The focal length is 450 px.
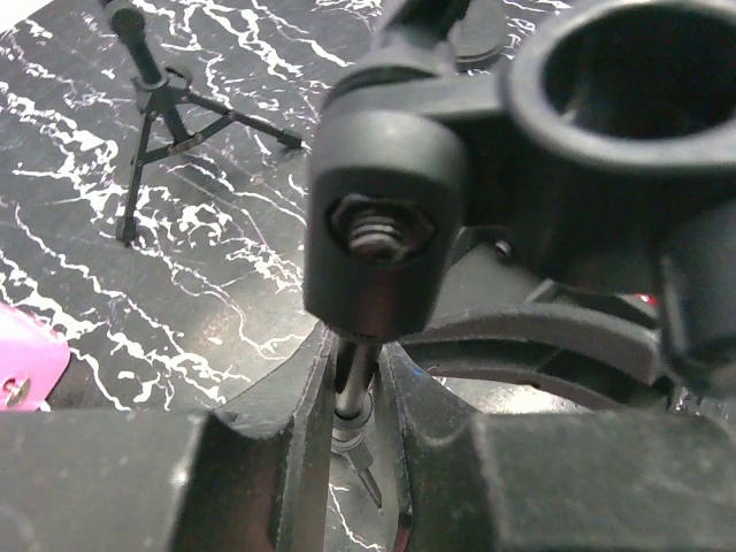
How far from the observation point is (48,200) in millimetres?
392

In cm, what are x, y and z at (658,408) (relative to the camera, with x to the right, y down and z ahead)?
(10.3, 4.4, 15.3)

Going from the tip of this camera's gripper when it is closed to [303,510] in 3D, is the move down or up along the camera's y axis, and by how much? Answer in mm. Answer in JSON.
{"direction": "down", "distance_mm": 17}

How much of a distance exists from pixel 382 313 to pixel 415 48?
40 mm

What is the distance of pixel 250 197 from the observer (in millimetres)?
399

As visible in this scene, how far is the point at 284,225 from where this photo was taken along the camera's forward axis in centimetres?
38.9

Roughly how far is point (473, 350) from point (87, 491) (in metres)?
0.16

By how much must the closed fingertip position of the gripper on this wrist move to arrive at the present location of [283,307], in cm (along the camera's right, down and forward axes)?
(-5.9, 0.4, 21.0)

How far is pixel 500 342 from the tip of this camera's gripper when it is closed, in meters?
0.06

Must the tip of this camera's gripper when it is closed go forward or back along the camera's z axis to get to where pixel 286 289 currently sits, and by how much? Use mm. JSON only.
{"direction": "forward", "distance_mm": 217}

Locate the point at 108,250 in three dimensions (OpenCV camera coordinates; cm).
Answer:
(-21.0, -2.5, 37.5)

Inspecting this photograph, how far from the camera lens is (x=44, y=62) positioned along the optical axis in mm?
455

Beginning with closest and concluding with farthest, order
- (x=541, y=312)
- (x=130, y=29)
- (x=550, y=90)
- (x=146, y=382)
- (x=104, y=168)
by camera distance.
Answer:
(x=550, y=90), (x=541, y=312), (x=130, y=29), (x=146, y=382), (x=104, y=168)

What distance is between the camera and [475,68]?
46.8cm

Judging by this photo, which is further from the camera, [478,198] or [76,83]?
[76,83]

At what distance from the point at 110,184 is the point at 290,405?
39.8 centimetres

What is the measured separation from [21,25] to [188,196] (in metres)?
0.30

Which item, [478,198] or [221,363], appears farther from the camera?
[221,363]

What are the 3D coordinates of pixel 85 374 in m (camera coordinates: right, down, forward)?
(-0.205, 0.071, 0.334)

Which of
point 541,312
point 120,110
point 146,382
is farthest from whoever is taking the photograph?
point 120,110

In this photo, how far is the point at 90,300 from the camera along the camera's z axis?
1.171 feet

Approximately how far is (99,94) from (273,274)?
0.877ft

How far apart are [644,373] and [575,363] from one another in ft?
0.10

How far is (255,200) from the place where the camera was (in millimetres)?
398

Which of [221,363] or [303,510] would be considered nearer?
[303,510]

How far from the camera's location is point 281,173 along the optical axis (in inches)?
16.15

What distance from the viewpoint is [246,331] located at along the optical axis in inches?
13.82
